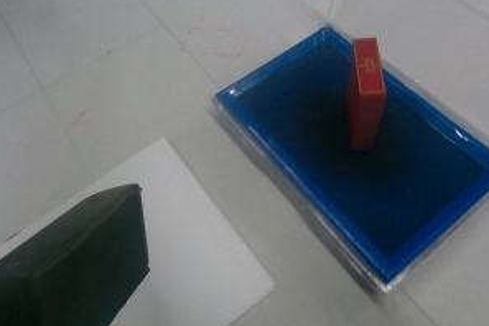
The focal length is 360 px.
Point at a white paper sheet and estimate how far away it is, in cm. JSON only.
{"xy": [180, 249], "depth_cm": 17.5}
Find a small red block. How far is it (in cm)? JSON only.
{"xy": [367, 93], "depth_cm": 13.9}
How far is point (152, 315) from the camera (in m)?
0.16
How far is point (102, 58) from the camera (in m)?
0.24
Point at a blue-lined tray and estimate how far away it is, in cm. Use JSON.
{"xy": [433, 232], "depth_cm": 15.4}
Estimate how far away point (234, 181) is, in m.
0.19
